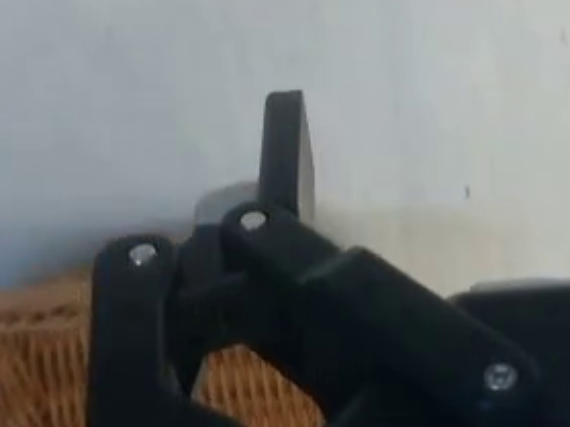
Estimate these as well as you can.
Estimate how far from the lens the spot at pixel column 329, row 172 is. Use centimetres. Leave out the unit. 46.8
What's the distance to the spot at pixel column 315, row 54 from the camera position? Use centimetres. Leave out the unit. 44.4
Are the camera and the spot at pixel column 454, row 291 separated by more than 120 centimetres? no
For this image, determine the depth of the spot at pixel column 452, row 58. Use centimetres. Leave out the unit. 44.3
Find the depth of the spot at pixel column 229, row 156. Use centimetres. Leave out the unit. 46.5
Depth reading at the spot at pixel column 60, row 180? Use centimetres. Leave out the unit. 47.2
